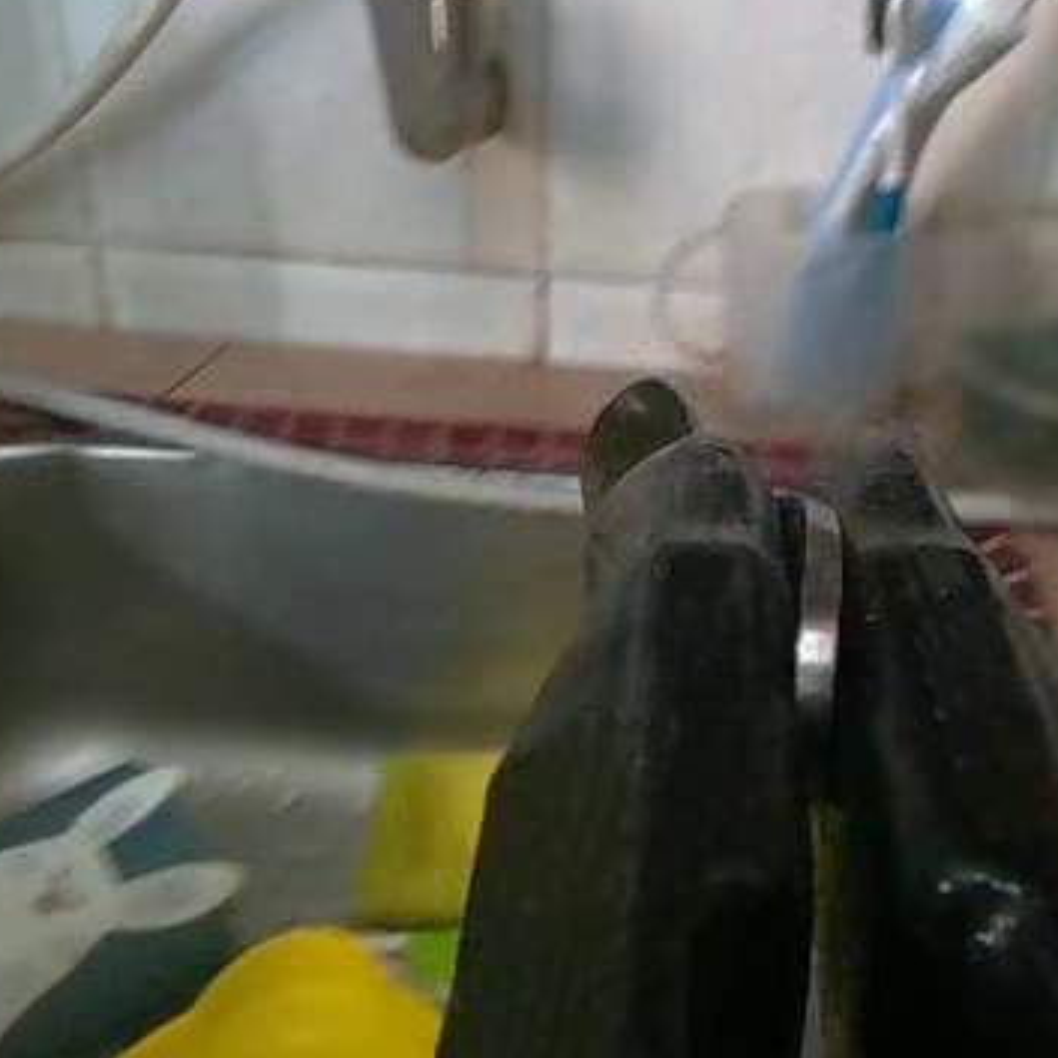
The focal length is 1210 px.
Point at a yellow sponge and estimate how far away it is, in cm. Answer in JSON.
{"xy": [412, 879], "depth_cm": 42.0}
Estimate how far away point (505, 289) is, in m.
0.487
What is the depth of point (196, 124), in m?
0.469
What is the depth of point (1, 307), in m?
0.506
